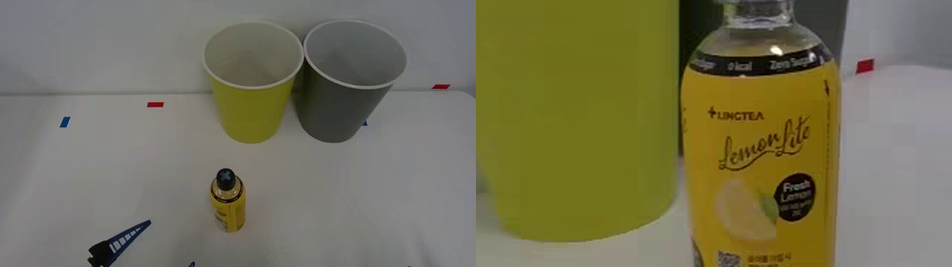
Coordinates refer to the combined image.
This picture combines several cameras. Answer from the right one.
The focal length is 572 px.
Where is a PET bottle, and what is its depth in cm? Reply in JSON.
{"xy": [762, 188], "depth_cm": 21.3}
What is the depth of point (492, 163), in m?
0.433
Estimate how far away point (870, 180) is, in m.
0.515
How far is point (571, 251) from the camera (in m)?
0.433
